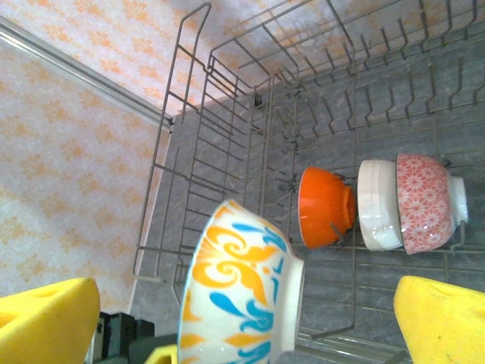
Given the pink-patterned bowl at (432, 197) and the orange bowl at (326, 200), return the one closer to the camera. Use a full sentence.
Of the pink-patterned bowl at (432, 197) and the orange bowl at (326, 200), the lower depth value goes to the pink-patterned bowl.

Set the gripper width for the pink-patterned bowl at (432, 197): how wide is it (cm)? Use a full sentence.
The real-world width of the pink-patterned bowl at (432, 197) is close to 6.8 centimeters.

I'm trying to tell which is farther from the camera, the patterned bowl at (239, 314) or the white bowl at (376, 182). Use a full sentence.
Looking at the patterned bowl at (239, 314) and the white bowl at (376, 182), the one further back is the white bowl.

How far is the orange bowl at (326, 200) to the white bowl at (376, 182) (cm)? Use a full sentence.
The real-world distance between the orange bowl at (326, 200) and the white bowl at (376, 182) is approximately 6.9 centimeters.

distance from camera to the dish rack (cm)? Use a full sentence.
The dish rack lies at roughly 49.7 centimeters from the camera.

